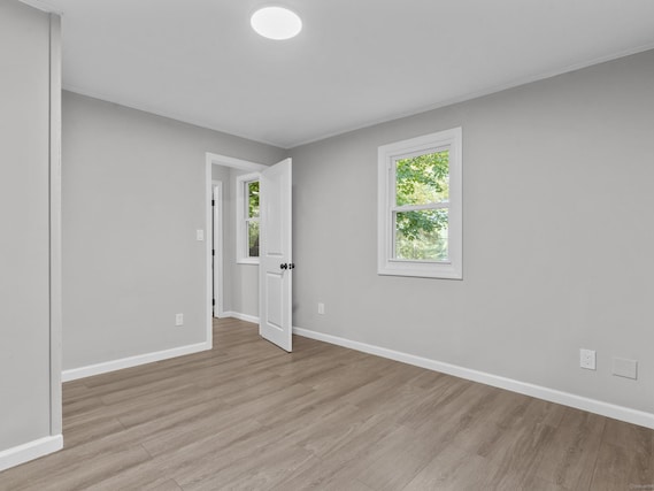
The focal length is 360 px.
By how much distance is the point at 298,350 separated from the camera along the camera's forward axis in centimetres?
386

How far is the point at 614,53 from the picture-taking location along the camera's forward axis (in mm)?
2363

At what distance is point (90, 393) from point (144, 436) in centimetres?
90

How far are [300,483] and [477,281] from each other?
209 cm

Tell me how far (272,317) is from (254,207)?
78.1 inches

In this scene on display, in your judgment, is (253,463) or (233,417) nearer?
(253,463)

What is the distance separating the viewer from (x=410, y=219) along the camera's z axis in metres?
3.53

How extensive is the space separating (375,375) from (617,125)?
253 cm

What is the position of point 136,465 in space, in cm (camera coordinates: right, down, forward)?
(-96, 110, 180)

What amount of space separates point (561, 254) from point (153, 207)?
3451mm

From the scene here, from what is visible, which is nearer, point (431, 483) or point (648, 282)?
point (431, 483)

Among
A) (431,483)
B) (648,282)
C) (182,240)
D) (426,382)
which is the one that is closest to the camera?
(431,483)

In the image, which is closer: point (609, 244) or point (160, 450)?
point (160, 450)

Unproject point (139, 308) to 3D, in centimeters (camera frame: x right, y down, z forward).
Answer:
(-174, 58, 331)

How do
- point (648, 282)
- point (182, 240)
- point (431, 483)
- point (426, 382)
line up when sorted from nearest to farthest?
point (431, 483) → point (648, 282) → point (426, 382) → point (182, 240)

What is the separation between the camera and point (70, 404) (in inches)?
97.0

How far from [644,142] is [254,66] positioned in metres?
2.60

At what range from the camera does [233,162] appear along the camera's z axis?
13.3 ft

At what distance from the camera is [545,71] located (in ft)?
8.59

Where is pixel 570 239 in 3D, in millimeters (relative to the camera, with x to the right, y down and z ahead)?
(1718, -41, 2568)

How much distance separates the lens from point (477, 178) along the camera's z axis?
3026mm

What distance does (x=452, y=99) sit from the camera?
3.11m

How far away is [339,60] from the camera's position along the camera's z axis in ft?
8.15
